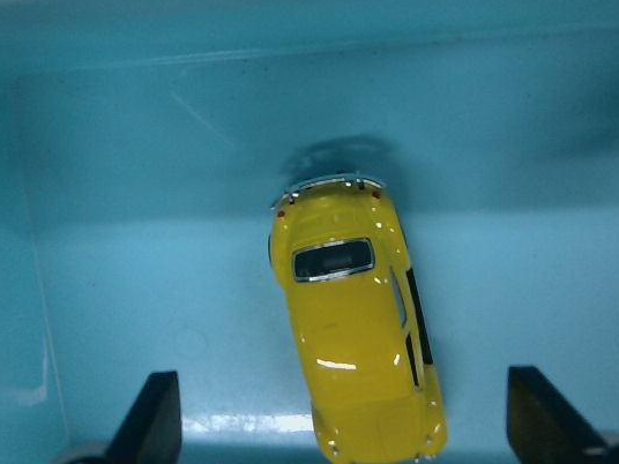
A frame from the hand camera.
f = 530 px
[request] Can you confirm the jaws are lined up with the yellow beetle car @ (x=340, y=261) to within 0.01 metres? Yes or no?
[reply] no
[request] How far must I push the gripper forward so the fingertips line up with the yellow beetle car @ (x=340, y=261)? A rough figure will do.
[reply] 1 centimetre
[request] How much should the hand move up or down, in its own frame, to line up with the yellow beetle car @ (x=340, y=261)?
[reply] up by 0.035 metres
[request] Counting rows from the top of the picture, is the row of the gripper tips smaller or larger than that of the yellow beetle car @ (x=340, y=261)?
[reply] larger
